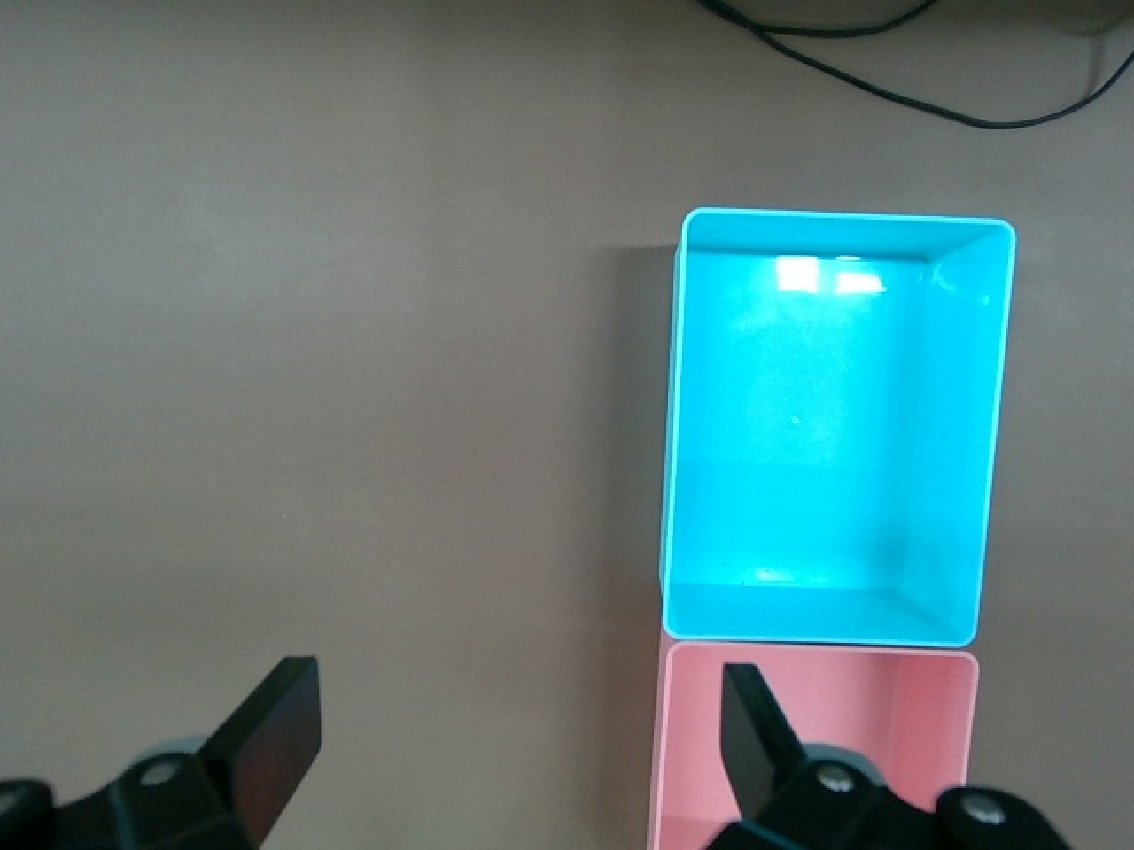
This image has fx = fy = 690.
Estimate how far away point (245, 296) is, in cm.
59.3
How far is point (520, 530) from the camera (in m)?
0.611
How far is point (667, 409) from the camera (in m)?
0.600
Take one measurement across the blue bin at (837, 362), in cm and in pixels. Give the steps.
True span: about 32.3 cm
Edge pixels: (826, 641), (847, 215)
Apparent span = sqrt((847 - 826)^2 + (641 - 215)^2) = 427 px
